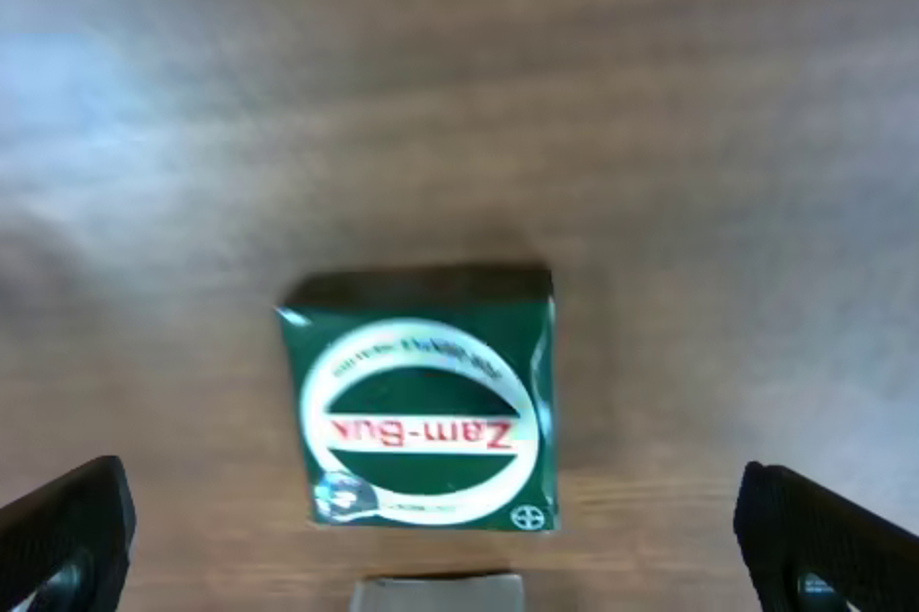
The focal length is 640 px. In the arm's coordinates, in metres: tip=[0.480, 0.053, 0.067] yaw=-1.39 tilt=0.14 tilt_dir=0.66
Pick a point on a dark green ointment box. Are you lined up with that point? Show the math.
Dark green ointment box: at (419, 345)
Where the gripper would land: (465, 344)
Error right in the picture ≈ -0.010 m
Error up in the picture ≈ -0.001 m
Picture right, in the arm's axes = (cos(yaw), sin(yaw)) = (cos(-1.39), sin(-1.39)) = (0.180, -0.984)
Picture up, in the arm's axes = (-sin(yaw), cos(yaw)) = (0.984, 0.180)
Move = error right × picture right + error up × picture up = -0.010 × (0.180, -0.984) + (-0.001) × (0.984, 0.180) = (-0.003, 0.010) m
New position = tip + move = (0.480, 0.053) + (-0.003, 0.010) = (0.477, 0.063) m
Length of the move = √((-0.003)² + 0.010²) = 0.010 m
Lined up (within 0.02 m)? 0.010 < 0.02, so yes
